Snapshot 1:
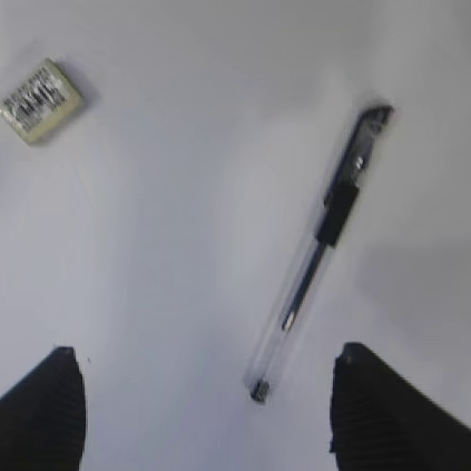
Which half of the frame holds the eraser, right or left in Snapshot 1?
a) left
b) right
a)
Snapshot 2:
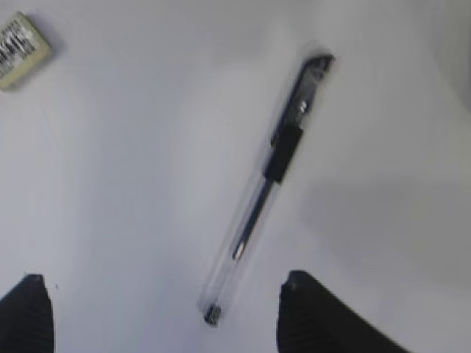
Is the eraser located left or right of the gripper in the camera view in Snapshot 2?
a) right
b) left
b)
